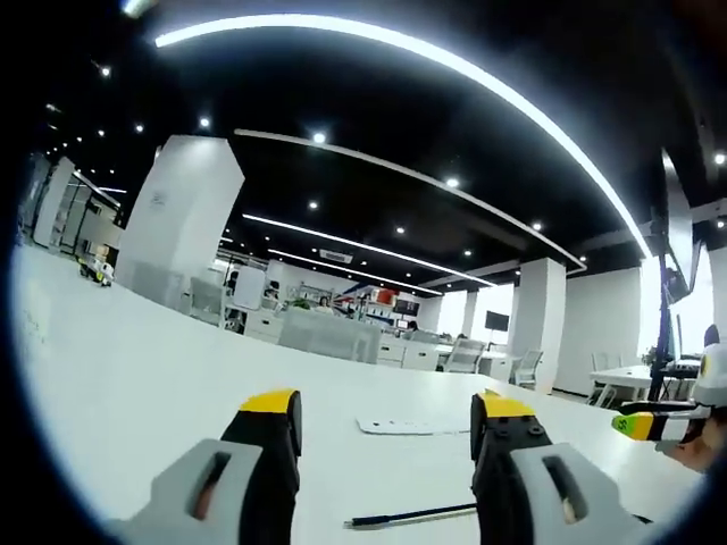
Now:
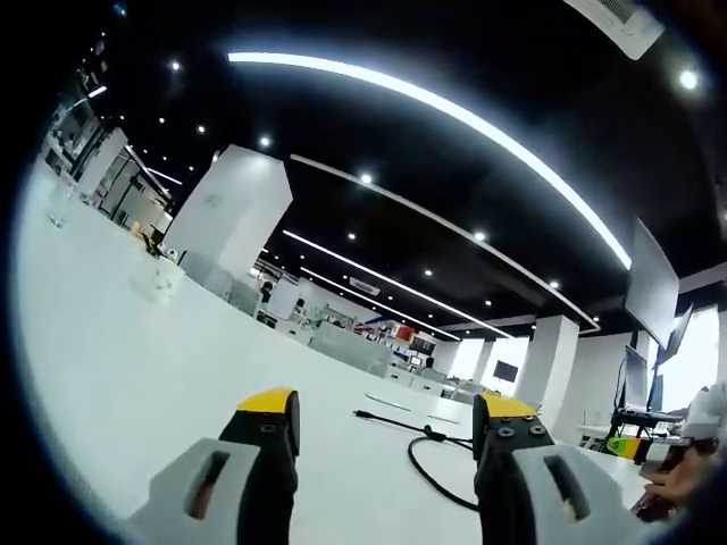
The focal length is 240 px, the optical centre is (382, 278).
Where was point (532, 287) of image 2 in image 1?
[512, 232]
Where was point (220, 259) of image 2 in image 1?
[175, 261]
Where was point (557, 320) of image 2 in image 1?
[542, 263]
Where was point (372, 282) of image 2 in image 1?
[343, 250]
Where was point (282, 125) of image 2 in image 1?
[220, 100]
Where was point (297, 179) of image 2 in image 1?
[245, 156]
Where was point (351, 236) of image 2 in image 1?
[313, 206]
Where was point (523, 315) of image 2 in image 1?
[505, 261]
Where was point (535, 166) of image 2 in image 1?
[511, 97]
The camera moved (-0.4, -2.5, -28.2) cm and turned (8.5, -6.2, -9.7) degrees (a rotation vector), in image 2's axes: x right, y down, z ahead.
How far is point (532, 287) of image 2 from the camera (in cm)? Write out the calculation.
In image 1: (512, 232)
Lens distortion: too large to triangulate
Depth by eye ≈ 371.3 cm
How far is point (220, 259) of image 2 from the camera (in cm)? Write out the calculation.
In image 1: (175, 261)
Lens distortion: too large to triangulate
Depth by eye ≈ 230.2 cm
